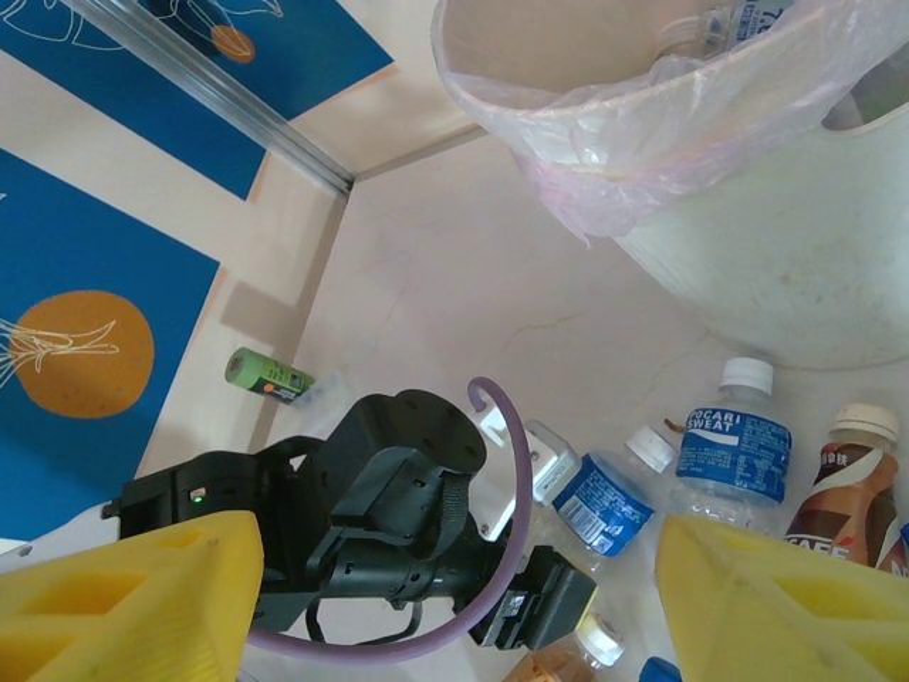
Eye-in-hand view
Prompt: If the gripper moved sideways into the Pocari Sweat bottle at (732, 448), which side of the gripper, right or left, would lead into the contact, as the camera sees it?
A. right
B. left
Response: A.

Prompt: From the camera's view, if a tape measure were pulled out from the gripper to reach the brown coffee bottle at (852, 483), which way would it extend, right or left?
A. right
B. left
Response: A.

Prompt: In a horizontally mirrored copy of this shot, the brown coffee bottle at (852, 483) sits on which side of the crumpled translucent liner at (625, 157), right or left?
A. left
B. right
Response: A.

